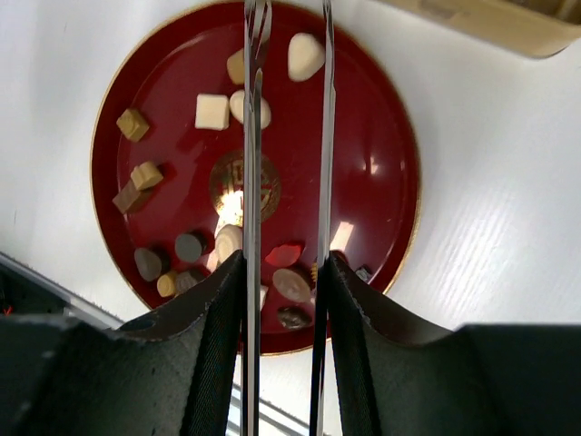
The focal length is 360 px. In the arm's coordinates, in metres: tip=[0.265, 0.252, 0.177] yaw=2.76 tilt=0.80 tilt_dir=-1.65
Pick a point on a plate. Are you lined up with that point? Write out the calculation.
Plate: at (178, 64)
Where the gripper would land, going straight down: (343, 217)
Offset right in the image ≈ -0.151 m
Offset up in the image ≈ 0.134 m
Image right, in the arm's axes = (cos(yaw), sin(yaw)) = (cos(2.76), sin(2.76)) = (-0.928, 0.372)
Image up, in the arm's axes = (-sin(yaw), cos(yaw)) = (-0.372, -0.928)
Move = offset right * image right + offset up * image up = -0.151 * (-0.928, 0.372) + 0.134 * (-0.372, -0.928) = (0.090, -0.181) m
Goal = tip + move = (0.265, 0.252) + (0.090, -0.181) = (0.355, 0.071) m
Distance to move = sqrt(0.090^2 + (-0.181)^2) = 0.202 m
Lined up (within 0.02 m)? 0.202 >= 0.02, so no
